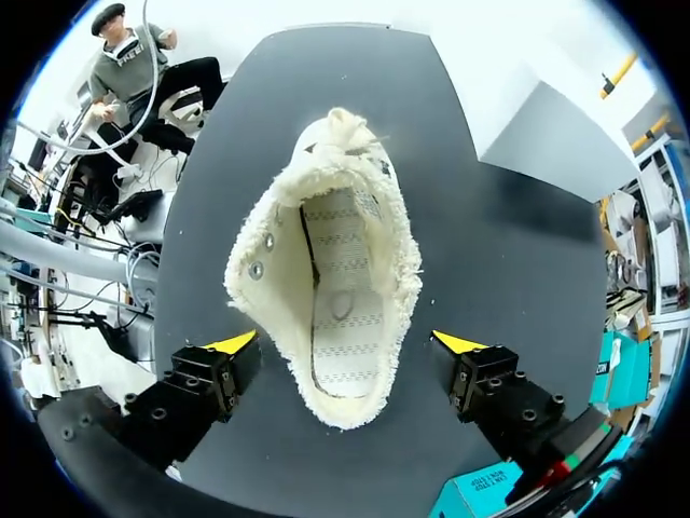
### Check the photo: how much farther is pixel x=152, y=280 than pixel x=473, y=227? No need to be exact. Write numbers in words.
forty-seven centimetres

### how far away is pixel x=237, y=190 from the camera in this shot
No need to be exact. Write numbers in words.
twenty-two centimetres

### Find the depth of pixel x=306, y=275. No need to be exact. Write numbers in words.
eighteen centimetres

### Please report the distance between the lens and pixel x=494, y=108. No need to be exact. Write numbers in words.
seventeen centimetres

### Is pixel x=453, y=203 in excess of 16 centimetres from the lens?
yes

### What's the depth of pixel x=438, y=140 in this frame? No need to be exact. Write numbers in words.
twenty-three centimetres

### How far is pixel x=237, y=190 located from pixel x=152, y=280? No need to be exact. Write numbers in words.
eighty-three centimetres

